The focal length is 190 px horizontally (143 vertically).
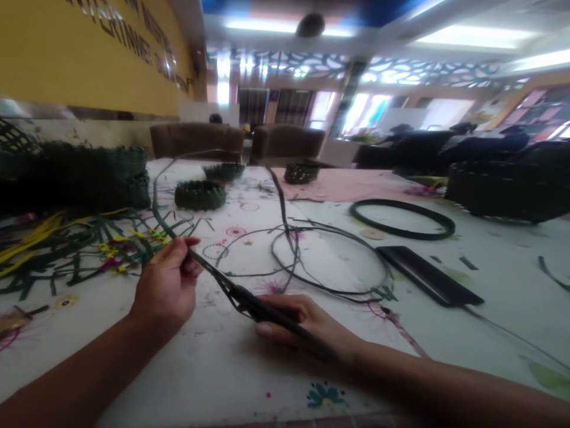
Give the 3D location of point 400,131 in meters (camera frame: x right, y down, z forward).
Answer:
(1.743, -1.746, 3.597)

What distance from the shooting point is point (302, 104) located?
5.380 meters

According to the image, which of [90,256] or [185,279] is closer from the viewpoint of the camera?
[185,279]

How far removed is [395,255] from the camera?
497 mm

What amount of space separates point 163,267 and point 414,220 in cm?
75.4

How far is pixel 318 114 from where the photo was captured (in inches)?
222.64

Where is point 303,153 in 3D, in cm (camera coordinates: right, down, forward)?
(14.2, -72.7, 179.8)

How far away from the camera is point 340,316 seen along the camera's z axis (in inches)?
11.96

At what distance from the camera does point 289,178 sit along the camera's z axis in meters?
0.920

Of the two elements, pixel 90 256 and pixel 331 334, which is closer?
pixel 331 334

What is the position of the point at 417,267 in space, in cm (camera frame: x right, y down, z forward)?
(26.7, 15.0, 47.5)

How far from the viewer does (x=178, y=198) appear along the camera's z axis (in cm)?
49.8

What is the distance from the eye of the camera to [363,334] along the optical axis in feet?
0.942

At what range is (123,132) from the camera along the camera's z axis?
105.4 centimetres

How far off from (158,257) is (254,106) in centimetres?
574.2

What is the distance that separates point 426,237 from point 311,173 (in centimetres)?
52.6

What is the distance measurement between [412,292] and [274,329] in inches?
12.48

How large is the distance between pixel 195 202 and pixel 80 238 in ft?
0.956

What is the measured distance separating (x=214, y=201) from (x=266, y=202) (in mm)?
197

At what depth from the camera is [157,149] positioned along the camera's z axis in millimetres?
1272
